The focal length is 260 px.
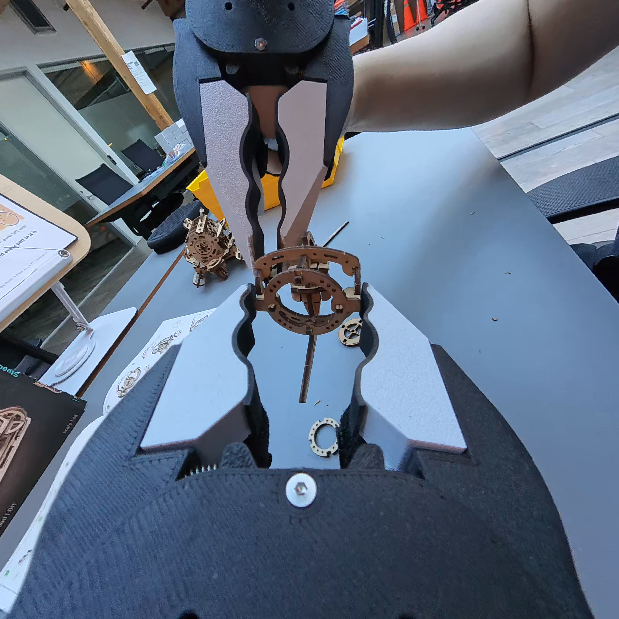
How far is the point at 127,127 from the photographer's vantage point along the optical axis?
4914 millimetres

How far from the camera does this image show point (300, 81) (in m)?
0.132

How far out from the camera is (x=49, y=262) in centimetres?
36.9

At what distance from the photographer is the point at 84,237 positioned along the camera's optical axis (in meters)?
0.431

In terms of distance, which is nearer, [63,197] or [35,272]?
[35,272]

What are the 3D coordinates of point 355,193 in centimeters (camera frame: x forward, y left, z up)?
(41.4, -7.3, 18.5)

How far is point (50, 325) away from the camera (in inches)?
141.75

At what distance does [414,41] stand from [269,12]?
0.187 m

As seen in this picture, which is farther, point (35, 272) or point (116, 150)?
point (116, 150)

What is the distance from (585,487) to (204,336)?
0.184m

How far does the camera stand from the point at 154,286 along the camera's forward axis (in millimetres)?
536

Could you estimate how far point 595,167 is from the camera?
14.15 inches

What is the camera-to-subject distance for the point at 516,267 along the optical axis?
20.9cm

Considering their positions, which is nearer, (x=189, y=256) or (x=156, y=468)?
(x=156, y=468)

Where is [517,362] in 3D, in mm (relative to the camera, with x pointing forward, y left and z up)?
(166, -133, -34)

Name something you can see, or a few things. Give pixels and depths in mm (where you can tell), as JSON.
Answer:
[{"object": "wooden ring assembly", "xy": [306, 298]}, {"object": "small spoked wheel", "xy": [350, 331], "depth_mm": 239}, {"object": "thin stick", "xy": [335, 233], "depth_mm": 357}, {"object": "flat notched ring", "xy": [323, 437]}, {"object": "grey table", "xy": [469, 301], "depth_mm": 208}]

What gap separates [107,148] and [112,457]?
6099mm
